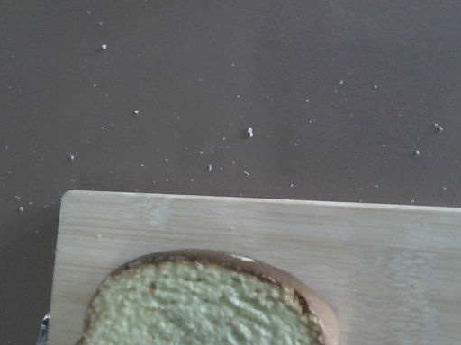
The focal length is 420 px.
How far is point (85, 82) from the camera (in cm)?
23.0
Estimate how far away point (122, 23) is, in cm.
22.8
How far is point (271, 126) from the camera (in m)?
0.201
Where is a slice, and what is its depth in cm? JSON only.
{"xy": [184, 322], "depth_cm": 16.4}
